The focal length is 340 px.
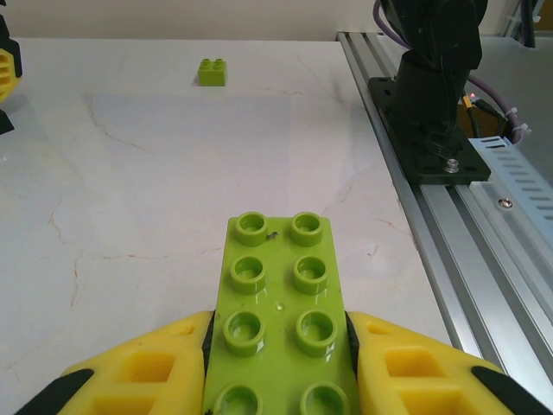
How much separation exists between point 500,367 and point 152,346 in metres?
0.188

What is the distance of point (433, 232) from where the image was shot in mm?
248

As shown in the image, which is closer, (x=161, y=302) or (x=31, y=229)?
(x=161, y=302)

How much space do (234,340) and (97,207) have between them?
0.229m

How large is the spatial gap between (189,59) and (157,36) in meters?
0.155

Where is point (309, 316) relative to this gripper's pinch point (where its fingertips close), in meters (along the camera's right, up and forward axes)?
(0.006, 0.010, -0.016)

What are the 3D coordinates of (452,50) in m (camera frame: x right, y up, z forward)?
(0.143, 0.128, 0.275)

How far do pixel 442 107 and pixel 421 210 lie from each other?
0.117 m

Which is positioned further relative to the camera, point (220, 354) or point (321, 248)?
point (321, 248)

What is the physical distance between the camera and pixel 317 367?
0.071 m

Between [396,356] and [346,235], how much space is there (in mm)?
175

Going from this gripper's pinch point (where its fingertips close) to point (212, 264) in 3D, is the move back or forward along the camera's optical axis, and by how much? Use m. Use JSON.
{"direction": "forward", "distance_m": 0.129}

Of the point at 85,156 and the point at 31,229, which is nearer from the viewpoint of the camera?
the point at 31,229

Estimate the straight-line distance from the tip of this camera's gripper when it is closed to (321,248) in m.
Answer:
0.026

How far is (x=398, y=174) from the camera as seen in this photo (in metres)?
0.296

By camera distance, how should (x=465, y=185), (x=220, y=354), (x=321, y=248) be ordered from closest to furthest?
(x=220, y=354), (x=321, y=248), (x=465, y=185)

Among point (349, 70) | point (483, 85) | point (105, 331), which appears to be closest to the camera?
point (105, 331)

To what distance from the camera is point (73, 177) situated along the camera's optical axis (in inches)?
11.28

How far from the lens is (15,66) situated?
31.9cm

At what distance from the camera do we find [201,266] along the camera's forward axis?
0.726 feet

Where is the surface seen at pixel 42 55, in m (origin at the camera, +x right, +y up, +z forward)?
(-0.340, 0.219, 0.488)

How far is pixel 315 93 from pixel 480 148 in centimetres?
18.8

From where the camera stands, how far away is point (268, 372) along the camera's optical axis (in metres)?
0.070

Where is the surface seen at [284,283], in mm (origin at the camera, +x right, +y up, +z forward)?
(2, -20, 87)

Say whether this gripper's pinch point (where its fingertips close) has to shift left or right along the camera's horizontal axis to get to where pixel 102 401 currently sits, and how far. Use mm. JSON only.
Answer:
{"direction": "left", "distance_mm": 30}

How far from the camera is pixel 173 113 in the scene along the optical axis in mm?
368

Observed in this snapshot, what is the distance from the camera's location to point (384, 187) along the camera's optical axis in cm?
28.2
